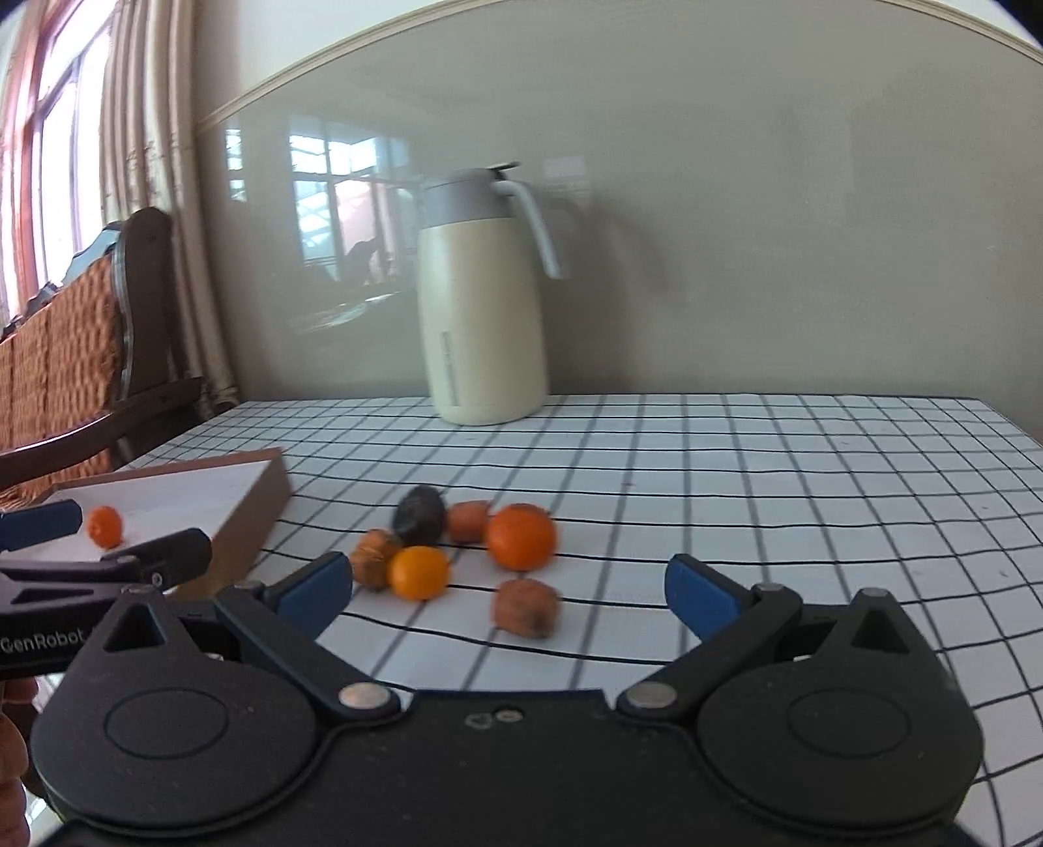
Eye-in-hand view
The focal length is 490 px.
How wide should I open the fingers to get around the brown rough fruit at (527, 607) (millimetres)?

Best guess: 32 millimetres.

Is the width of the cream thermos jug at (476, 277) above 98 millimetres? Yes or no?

Yes.

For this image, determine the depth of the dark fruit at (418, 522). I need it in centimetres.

It's roughly 30 centimetres from the lens.

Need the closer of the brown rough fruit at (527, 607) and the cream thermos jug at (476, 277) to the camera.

That would be the brown rough fruit.

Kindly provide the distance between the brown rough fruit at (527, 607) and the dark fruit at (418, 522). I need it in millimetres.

Close to 112 millimetres.

